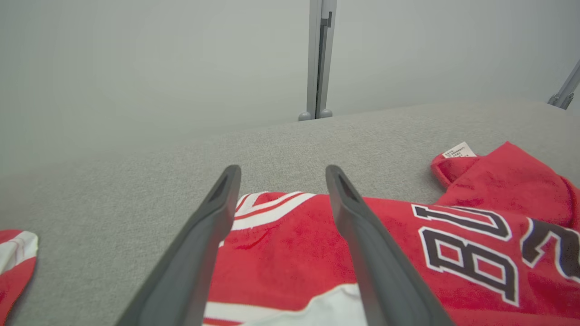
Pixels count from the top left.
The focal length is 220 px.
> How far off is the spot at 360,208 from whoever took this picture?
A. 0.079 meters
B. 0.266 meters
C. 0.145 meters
A.
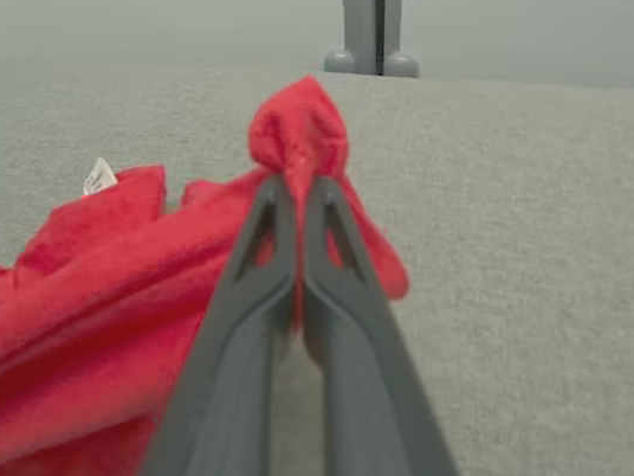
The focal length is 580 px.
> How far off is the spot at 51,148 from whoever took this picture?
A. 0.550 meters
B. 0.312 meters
B.
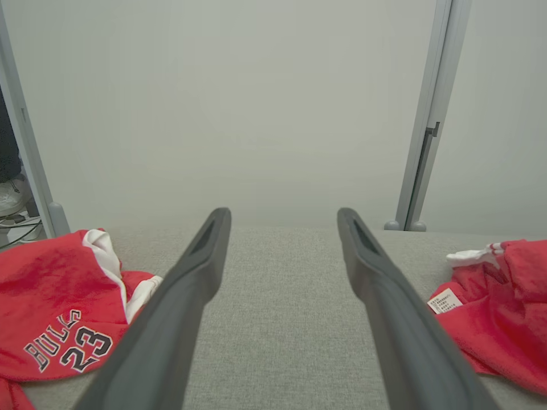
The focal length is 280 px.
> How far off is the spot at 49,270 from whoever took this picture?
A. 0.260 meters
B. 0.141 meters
A.
